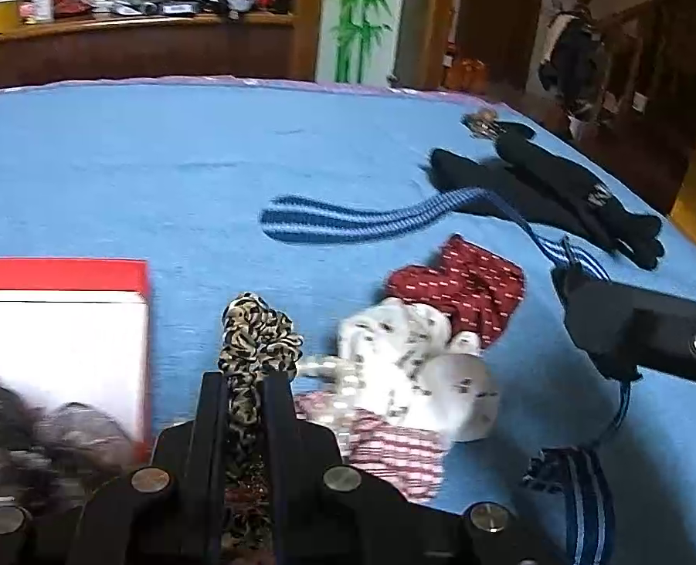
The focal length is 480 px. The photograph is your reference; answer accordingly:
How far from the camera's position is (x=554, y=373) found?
0.264 metres

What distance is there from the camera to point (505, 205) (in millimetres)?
412

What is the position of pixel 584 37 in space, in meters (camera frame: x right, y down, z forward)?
(1.510, -1.413, 2.341)

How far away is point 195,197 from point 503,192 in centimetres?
27.1

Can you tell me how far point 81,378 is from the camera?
193mm

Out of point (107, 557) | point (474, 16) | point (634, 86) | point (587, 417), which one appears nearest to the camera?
point (107, 557)

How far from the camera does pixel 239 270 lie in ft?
0.942

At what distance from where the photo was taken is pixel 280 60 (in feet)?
2.534

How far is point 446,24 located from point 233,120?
551mm

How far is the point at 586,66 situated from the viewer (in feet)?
8.078

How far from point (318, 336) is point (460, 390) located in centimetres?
9.3

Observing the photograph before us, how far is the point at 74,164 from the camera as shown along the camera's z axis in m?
0.363

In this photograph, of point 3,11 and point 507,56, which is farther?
point 507,56

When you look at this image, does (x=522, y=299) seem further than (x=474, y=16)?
No

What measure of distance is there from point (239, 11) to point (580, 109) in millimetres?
2814

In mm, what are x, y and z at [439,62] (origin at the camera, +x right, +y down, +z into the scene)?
(198, -424, 857)

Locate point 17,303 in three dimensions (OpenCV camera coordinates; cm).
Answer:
(-18.0, 1.4, 21.5)

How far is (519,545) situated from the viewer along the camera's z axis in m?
0.066

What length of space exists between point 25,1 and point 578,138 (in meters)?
3.069

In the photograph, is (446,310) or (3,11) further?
(3,11)

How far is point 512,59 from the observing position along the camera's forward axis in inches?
166.15

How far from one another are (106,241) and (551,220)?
1.233 feet

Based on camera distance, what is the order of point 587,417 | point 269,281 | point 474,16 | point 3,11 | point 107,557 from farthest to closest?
point 474,16 → point 3,11 → point 269,281 → point 587,417 → point 107,557
